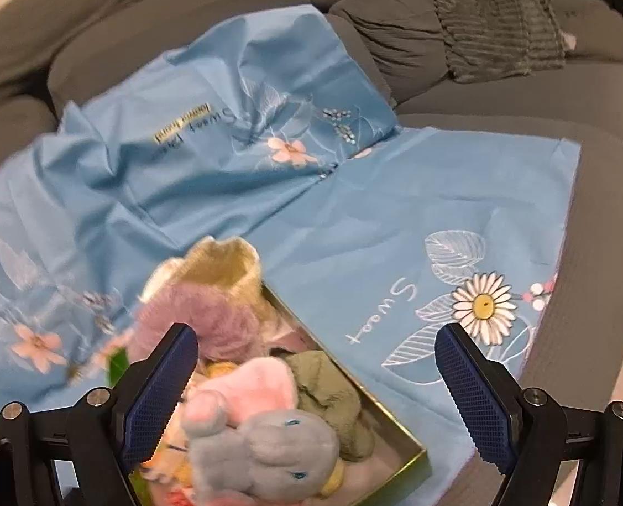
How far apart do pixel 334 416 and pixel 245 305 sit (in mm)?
138

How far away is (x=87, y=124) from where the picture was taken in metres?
0.465

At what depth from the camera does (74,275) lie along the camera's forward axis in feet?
1.397

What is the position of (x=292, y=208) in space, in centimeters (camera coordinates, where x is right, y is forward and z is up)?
(-3.2, 57.7, 7.5)

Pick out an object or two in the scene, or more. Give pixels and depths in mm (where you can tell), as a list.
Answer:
- light blue flowered cloth (376, 209): 470 mm
- grey striped cushion (496, 15): 747 mm
- purple fluffy toy (204, 318): 272 mm
- olive cloth (332, 392): 219 mm
- green box (397, 465)

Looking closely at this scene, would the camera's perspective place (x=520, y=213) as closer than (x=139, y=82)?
Yes

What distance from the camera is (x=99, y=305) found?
45.9 centimetres

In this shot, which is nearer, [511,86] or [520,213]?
[520,213]

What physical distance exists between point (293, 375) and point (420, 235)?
9.44 inches

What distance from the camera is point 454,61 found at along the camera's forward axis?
836 mm

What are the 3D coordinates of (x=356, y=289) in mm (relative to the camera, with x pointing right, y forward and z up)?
(49, 373, -40)

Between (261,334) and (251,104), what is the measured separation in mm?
401

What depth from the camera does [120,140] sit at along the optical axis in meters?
0.455

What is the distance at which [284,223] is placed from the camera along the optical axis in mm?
550

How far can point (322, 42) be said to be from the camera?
0.496 m

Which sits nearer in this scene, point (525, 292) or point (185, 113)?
point (525, 292)

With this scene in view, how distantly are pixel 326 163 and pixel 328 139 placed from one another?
50mm

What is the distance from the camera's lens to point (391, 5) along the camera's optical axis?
0.762 m
